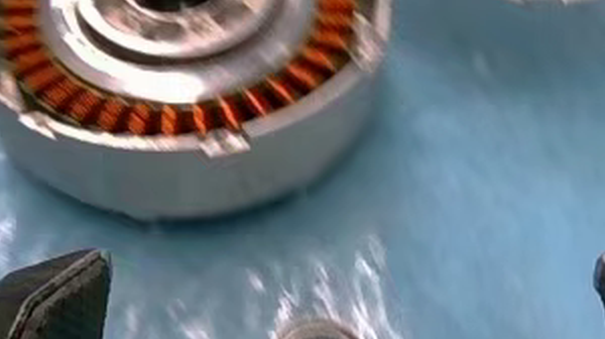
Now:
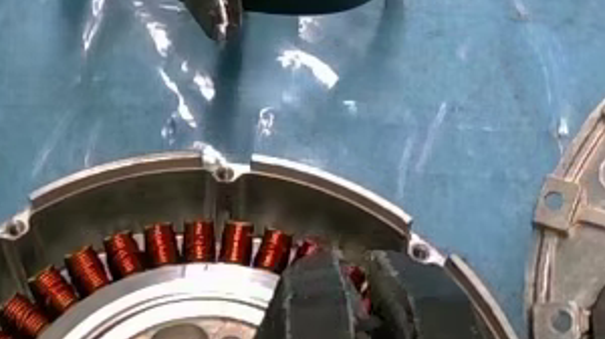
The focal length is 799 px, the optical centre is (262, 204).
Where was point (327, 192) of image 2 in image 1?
out of view
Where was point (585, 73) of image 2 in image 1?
out of view
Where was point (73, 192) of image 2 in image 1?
out of view
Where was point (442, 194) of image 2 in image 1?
out of view
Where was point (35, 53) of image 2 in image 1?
out of view
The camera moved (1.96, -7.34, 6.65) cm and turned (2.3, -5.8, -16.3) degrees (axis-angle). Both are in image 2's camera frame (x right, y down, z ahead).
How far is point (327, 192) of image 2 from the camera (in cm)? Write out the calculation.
Same point in image 1: out of view, so can't triangulate
Depth by eye ≈ 13.2 cm
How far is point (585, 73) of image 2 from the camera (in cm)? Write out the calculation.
Same point in image 1: out of view, so can't triangulate
Depth by eye ≈ 19.5 cm
